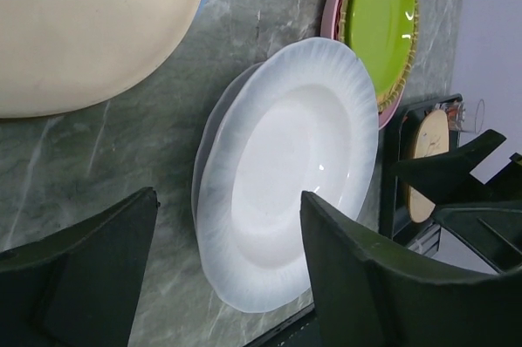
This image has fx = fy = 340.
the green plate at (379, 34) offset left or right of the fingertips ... Right by 15.9cm.
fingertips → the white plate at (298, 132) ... 15.4cm.
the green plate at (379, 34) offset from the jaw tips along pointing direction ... 27.4cm.
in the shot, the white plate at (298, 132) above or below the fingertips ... Above.
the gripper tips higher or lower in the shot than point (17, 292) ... Higher.
